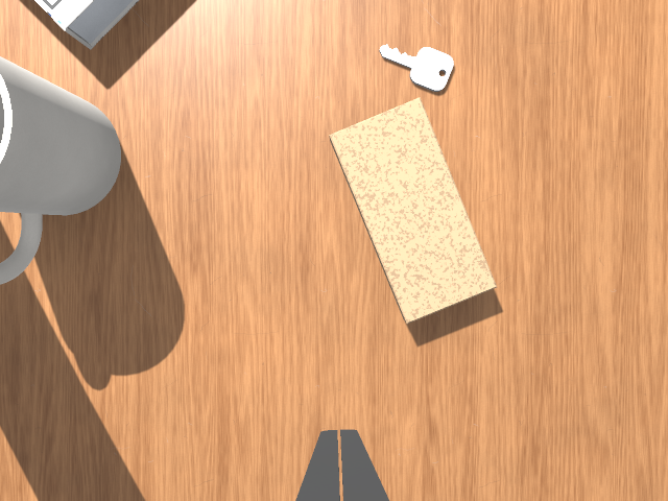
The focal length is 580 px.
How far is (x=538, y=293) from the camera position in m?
0.337

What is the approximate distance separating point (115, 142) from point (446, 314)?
0.215 metres

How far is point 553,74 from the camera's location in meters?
0.333

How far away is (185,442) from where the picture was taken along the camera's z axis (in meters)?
0.342

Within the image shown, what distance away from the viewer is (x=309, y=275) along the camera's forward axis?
33.8 centimetres

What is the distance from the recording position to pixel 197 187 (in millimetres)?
337

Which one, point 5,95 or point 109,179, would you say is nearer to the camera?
point 5,95

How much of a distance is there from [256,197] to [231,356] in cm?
9.5

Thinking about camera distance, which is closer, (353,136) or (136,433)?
(353,136)

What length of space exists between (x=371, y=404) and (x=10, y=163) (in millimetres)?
225

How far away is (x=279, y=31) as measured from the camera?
33.4 centimetres

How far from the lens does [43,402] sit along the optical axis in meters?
0.342

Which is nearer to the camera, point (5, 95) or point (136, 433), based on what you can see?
point (5, 95)

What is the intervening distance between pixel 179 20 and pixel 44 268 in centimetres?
16.5

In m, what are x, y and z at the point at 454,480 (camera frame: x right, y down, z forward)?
(0.071, 0.136, 0.341)

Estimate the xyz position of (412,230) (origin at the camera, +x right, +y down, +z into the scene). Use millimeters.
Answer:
(43, -11, 316)

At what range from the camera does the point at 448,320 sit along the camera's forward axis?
13.30 inches

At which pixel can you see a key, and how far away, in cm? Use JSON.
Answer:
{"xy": [423, 66], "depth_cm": 33.0}

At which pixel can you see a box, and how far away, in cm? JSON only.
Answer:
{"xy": [412, 211], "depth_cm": 31.5}
